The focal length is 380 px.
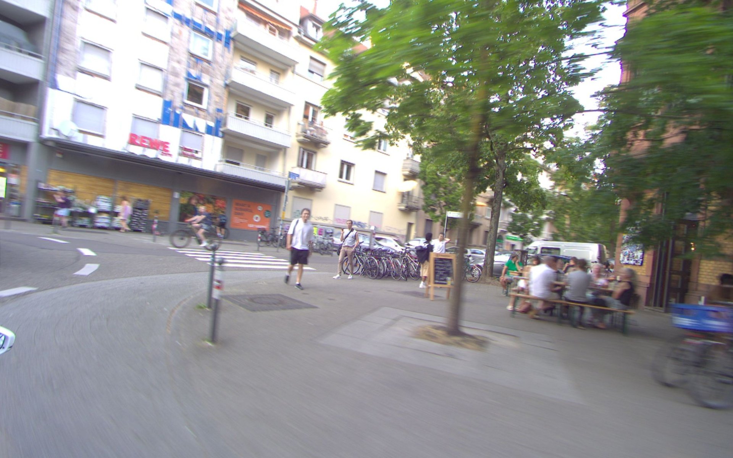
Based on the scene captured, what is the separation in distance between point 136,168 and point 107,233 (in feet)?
14.9

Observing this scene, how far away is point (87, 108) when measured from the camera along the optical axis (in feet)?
59.9

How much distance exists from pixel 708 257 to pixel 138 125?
75.8 ft

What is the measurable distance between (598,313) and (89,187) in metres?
21.6

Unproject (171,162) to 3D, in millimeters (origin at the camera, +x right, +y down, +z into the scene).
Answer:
(-9980, -3734, 19141)

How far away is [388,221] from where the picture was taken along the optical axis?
34.4 m

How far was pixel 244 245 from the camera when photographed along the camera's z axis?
2115cm

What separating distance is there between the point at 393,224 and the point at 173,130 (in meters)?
19.7

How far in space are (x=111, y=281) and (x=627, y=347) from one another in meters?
9.35

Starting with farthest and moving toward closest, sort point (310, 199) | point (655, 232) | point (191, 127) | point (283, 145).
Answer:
1. point (310, 199)
2. point (283, 145)
3. point (191, 127)
4. point (655, 232)

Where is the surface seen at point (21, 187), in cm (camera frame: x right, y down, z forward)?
(-1601, -230, 1741)

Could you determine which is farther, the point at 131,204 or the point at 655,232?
the point at 131,204

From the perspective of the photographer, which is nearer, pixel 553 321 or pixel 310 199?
pixel 553 321

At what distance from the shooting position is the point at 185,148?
21.5 meters

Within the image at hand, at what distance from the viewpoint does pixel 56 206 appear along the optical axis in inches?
674

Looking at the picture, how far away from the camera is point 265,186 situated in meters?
23.3

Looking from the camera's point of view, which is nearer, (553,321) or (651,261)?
(553,321)

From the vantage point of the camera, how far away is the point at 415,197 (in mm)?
36860

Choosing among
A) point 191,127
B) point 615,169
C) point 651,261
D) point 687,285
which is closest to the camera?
point 615,169

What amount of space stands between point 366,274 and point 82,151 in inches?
556

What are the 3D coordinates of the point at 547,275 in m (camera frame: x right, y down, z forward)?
(3.58, 0.70, 7.54)

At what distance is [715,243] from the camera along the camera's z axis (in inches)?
225

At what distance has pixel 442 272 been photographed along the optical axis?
9077 mm
